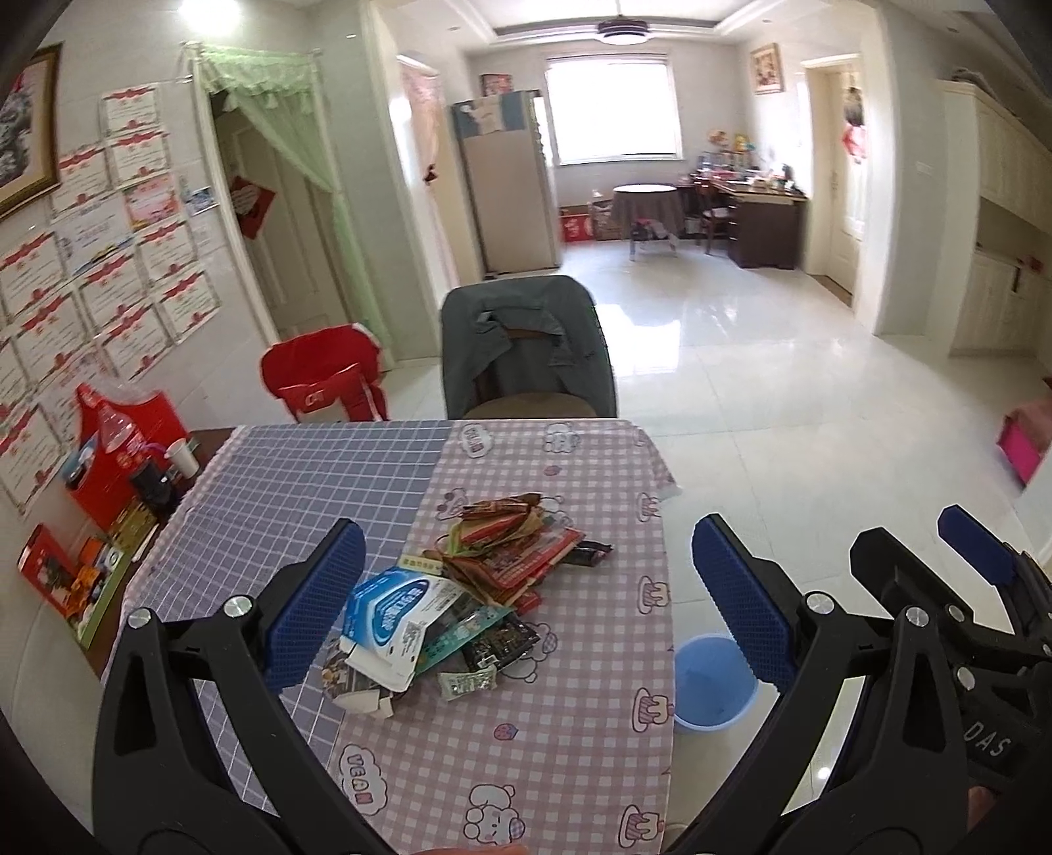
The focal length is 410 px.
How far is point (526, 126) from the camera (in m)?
2.95
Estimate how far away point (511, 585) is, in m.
0.44
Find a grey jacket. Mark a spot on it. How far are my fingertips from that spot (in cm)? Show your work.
Where the fingertips would meet: at (527, 512), depth: about 13.1 cm
Grey jacket: at (567, 360), depth: about 126.5 cm
Ahead = object depth - fingertip depth = 126.5 - 13.1 = 113.4 cm
Right of the fingertips: about 12.5 cm
Down from the fingertips: about -17.9 cm
Distance = sqrt(ahead^2 + right^2 + down^2) = sqrt(113.4^2 + 12.5^2 + (-17.9)^2) = 115.5 cm
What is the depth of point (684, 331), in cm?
242.3
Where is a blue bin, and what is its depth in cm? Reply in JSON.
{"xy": [717, 686], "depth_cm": 76.4}
